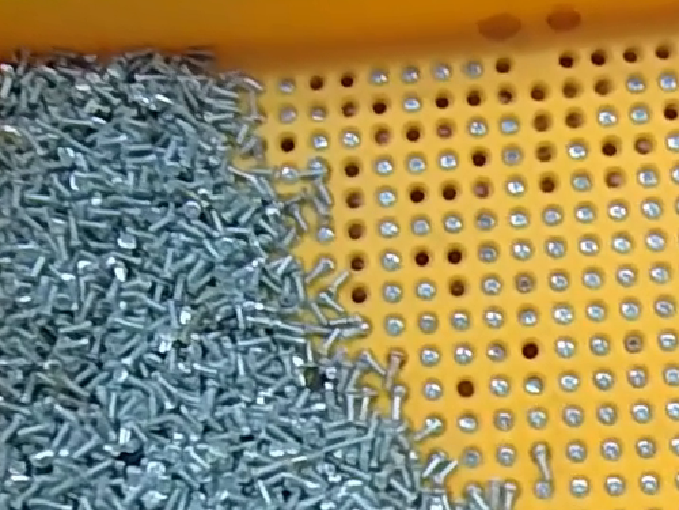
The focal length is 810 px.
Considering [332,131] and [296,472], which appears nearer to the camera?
[296,472]

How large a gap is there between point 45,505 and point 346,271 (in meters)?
0.075

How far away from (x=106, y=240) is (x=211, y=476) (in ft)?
0.176

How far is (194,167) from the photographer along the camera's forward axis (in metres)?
0.177

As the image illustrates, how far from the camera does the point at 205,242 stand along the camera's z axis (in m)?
0.172

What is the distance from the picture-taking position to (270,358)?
169mm

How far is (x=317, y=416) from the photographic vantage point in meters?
0.165

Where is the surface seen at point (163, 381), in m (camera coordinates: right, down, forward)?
(-0.035, 0.025, 0.164)

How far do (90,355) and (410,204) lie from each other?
0.073m

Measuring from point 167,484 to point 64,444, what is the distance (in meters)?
0.022

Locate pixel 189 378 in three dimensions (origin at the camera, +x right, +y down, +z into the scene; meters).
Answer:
(-0.030, 0.025, 0.165)

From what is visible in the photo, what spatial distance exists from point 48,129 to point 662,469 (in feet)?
0.483

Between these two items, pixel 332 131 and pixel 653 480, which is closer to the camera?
pixel 653 480

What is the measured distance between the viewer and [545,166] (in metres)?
0.174

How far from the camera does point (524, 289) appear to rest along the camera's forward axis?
170 mm

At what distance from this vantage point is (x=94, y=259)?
0.171 m

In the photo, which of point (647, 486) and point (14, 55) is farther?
point (14, 55)

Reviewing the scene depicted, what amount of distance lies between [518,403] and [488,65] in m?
0.074

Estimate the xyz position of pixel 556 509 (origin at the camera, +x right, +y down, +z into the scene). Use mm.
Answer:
(44, 51, 162)

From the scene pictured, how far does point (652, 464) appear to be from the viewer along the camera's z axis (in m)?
0.161

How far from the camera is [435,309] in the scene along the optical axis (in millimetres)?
171
